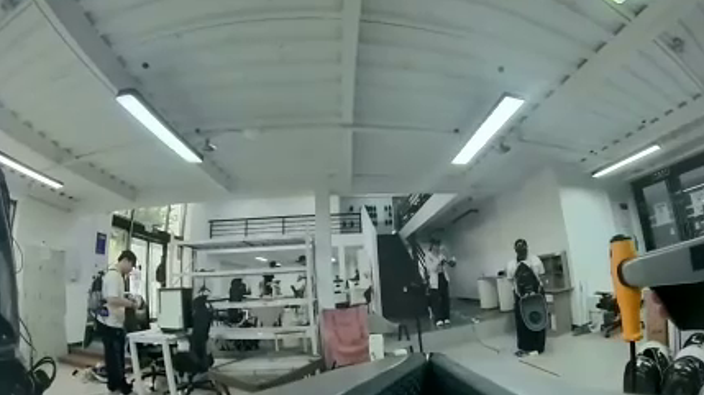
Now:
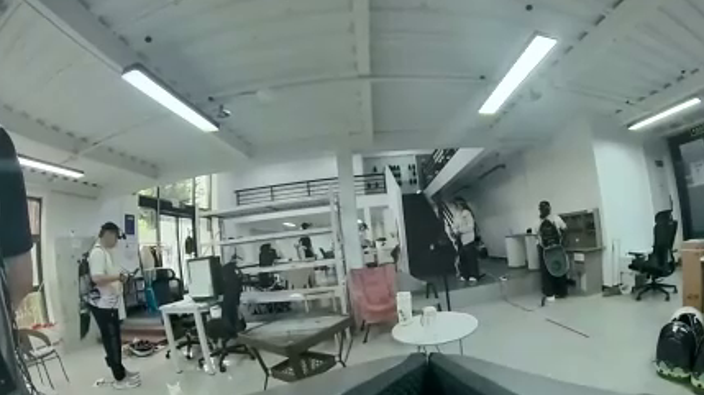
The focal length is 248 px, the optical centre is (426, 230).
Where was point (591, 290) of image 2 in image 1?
[561, 330]
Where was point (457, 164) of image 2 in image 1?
[431, 208]
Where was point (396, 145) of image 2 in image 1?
[373, 188]
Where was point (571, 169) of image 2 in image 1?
[540, 214]
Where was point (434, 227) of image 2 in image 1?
[407, 267]
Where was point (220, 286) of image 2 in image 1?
[190, 318]
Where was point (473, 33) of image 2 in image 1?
[449, 91]
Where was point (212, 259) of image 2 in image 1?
[183, 290]
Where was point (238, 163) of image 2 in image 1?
[216, 195]
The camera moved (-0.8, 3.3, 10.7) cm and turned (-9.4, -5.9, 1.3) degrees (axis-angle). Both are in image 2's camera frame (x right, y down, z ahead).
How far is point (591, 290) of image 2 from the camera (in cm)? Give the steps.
Same point in image 1: (561, 330)
Lens distortion: too large to triangulate
Depth by eye ≈ 348.1 cm
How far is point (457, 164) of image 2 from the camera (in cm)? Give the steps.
Same point in image 1: (431, 208)
Lens distortion: small
With the camera's turn undone = (431, 208) rotated by (9.4, 5.9, -1.3) degrees = (456, 165)
Shift in x = 456 − 457 = -1 px, too small to triangulate
Depth by eye ≈ 534.1 cm
